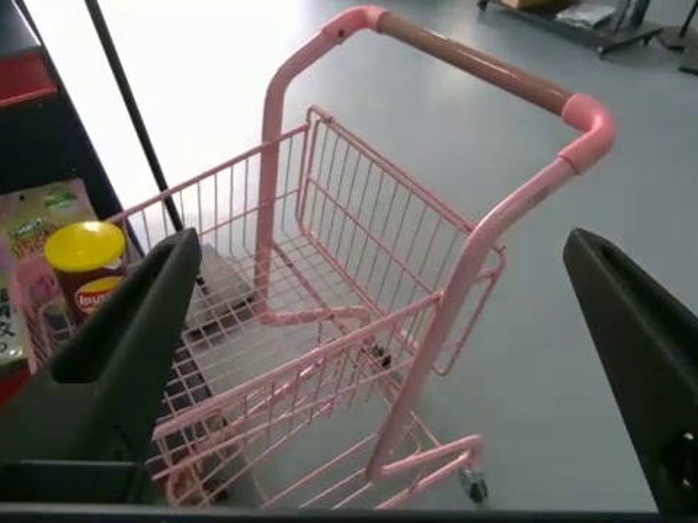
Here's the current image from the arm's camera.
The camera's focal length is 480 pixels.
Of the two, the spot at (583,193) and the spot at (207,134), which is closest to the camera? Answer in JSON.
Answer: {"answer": "spot at (583,193)"}
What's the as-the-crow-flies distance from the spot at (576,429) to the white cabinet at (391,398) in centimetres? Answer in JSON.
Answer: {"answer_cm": null}
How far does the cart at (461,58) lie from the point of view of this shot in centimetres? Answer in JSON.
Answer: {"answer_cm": 56.5}
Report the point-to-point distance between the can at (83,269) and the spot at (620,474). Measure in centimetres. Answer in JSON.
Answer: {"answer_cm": 119.2}
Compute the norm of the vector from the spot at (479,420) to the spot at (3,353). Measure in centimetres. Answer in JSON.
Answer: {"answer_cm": 99.9}
